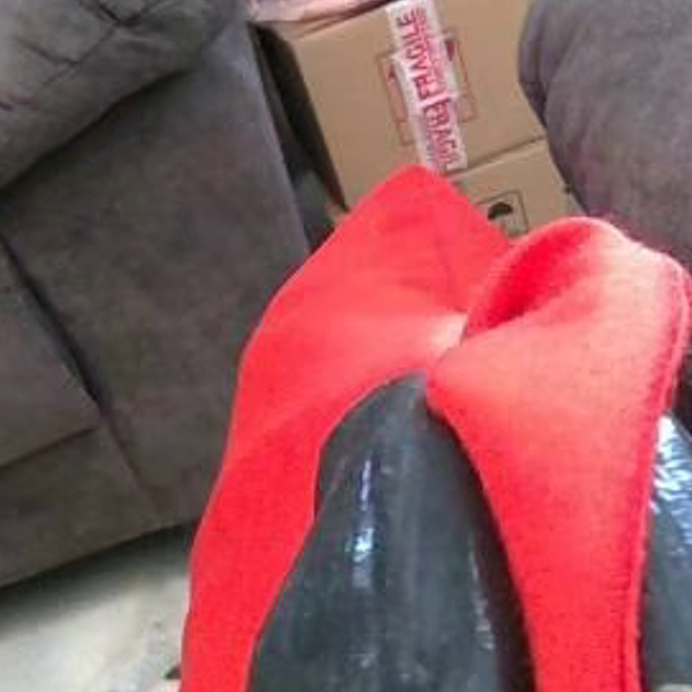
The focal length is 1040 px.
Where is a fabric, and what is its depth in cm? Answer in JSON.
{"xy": [598, 333], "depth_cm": 6.5}
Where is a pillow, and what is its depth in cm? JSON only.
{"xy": [105, 3], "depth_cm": 68.7}
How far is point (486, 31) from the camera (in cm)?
94.2
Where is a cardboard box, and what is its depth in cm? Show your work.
Pixel: (394, 85)
Opposite edges: (391, 2), (450, 171)
Apparent size = sqrt((450 - 391)^2 + (171 - 2)^2) = 179 px
Actual size: about 16.1 cm
Depth = focal length * actual size / apparent size = 1040 * 16.1 / 179 = 93.5 cm
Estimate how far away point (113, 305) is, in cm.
82.5
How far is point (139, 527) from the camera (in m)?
0.94
